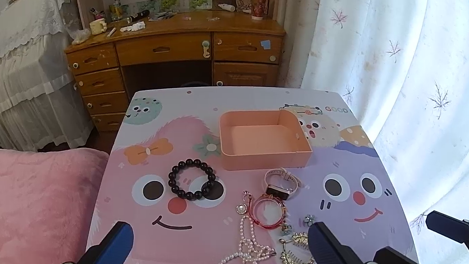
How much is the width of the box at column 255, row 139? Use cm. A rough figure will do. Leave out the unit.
19
